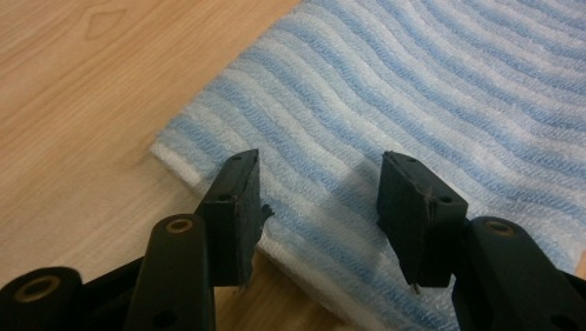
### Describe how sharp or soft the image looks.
Slightly soft and grainy

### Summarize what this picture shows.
Two black gripper fingers are positioned over the edge of a striped blue and white cloth lying on a wood-grain surface.

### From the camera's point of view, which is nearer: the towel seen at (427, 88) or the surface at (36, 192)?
surface at (36, 192)

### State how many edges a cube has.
12 edges

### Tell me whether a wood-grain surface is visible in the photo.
Yes, it is visible.

